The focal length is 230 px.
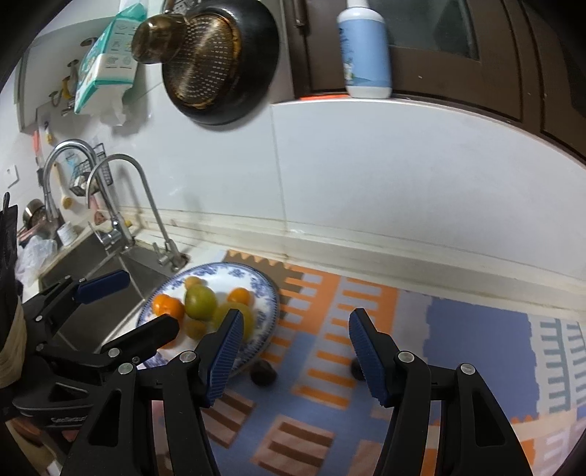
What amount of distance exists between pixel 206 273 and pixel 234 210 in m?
0.125

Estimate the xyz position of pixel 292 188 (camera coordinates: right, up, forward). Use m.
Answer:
(-0.006, 0.094, 0.323)

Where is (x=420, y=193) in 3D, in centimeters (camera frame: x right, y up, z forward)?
(15.6, 7.3, 24.8)

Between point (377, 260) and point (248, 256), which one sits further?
point (248, 256)

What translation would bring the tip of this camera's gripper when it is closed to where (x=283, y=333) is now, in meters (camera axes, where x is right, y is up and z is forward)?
(-0.017, -0.062, 0.134)

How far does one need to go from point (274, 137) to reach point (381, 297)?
26.4cm

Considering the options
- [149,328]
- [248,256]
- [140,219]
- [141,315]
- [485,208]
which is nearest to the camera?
[149,328]

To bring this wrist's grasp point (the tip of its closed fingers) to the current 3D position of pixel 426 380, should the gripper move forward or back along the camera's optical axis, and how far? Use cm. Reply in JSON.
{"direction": "back", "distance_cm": 7.0}

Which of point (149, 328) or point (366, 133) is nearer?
point (149, 328)

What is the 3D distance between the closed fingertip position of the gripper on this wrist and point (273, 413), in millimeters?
136

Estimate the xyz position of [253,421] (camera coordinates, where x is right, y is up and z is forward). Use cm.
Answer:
(-4.3, -16.7, 17.4)

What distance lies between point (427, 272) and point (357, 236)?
0.391 feet

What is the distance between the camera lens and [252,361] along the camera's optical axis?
221mm

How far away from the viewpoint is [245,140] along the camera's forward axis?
0.303 m

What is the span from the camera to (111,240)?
0.463 meters

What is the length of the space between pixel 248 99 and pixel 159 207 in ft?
1.330

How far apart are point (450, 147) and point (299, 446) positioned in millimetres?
351

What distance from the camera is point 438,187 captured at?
232 millimetres

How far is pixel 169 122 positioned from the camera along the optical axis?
33.3 centimetres

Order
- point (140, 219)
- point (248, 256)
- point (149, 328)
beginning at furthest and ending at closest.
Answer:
point (140, 219) → point (248, 256) → point (149, 328)

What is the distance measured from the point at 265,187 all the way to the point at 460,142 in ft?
0.935

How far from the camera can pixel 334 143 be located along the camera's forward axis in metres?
0.258

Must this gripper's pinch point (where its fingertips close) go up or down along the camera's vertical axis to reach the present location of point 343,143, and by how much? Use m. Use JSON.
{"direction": "up", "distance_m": 0.171}

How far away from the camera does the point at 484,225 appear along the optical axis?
0.735 feet

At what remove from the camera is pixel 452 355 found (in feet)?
0.654

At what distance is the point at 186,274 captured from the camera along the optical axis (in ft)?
1.166

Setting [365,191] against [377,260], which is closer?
[365,191]
